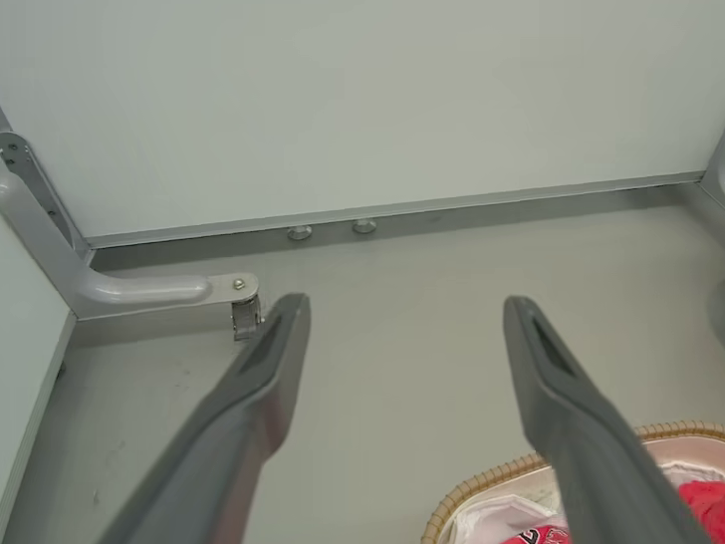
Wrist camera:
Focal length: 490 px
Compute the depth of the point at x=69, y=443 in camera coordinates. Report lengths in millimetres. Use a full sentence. Seen from the camera, the point at x=69, y=443 lies at a depth of 532 mm.
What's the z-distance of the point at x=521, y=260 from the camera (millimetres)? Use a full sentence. The point at x=521, y=260 appears at a camera distance of 704 mm.
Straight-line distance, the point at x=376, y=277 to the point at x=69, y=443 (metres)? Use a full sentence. The distance of the point at x=376, y=277 from the point at x=69, y=443 is about 0.414 m.
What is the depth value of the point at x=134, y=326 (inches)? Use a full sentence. The distance from the camera to the point at x=134, y=326 is 25.4 in.
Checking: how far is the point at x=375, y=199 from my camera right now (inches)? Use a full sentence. The camera sees the point at x=375, y=199 at a depth of 26.6 in.
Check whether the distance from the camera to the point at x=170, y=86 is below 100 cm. yes
